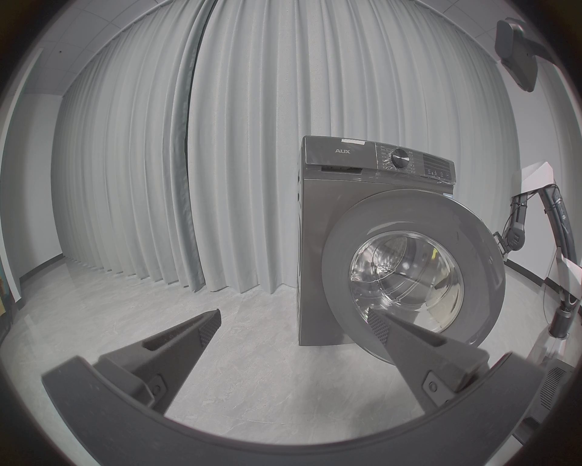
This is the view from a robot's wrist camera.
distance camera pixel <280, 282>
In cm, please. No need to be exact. 109 cm or so.
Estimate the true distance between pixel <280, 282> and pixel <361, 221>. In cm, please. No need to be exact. Looks like 81 cm.
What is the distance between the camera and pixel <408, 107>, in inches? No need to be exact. Somewhere near 28 in.
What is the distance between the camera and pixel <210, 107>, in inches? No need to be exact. Looks like 28 in.
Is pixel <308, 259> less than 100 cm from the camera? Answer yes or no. Yes
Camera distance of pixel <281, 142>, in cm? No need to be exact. Approximately 83 cm.
